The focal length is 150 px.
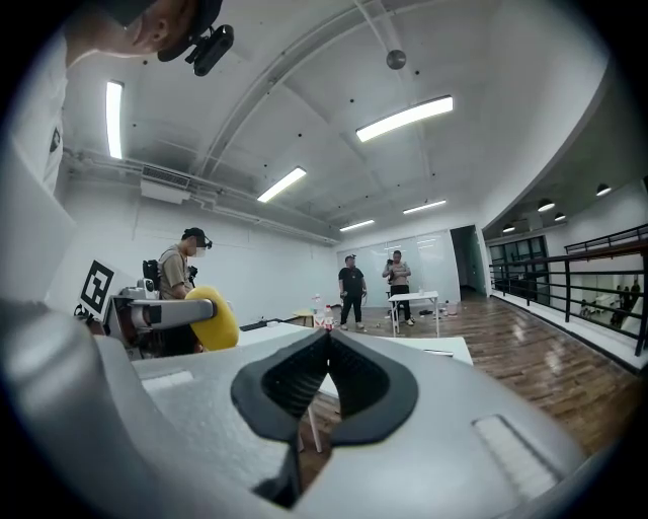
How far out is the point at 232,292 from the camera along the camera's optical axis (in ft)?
10.07

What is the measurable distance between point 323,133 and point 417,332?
12.726 feet

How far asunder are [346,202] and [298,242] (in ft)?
6.89

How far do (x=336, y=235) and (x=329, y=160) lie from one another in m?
3.66

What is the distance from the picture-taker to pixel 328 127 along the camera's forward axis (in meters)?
2.04

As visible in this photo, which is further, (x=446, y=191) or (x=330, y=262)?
(x=330, y=262)

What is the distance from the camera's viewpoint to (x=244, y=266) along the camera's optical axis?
3.43 metres

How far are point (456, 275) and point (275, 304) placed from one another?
5.34 metres

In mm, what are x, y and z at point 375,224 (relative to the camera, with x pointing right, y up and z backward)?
(1665, 1208, -5596)

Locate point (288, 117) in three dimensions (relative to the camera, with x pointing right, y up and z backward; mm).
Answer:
(-657, 2127, -1809)

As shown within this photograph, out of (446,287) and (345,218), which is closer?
(446,287)

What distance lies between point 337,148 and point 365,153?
0.62 m

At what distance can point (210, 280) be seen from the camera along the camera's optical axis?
2.74 meters

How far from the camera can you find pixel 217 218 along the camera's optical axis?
9.982 ft

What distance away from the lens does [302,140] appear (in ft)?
7.62

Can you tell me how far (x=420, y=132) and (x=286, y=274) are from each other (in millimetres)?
4654

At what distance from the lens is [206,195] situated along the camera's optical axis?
91.26 inches

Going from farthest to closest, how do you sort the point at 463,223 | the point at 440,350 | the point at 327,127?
1. the point at 463,223
2. the point at 327,127
3. the point at 440,350

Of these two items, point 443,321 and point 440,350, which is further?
point 443,321

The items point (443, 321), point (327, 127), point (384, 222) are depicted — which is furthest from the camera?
point (384, 222)

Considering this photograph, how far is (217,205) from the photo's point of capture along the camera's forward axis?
259.0 cm

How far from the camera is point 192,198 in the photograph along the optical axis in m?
2.19

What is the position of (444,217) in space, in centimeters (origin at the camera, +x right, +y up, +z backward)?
(365.5, 125.4, -417.5)
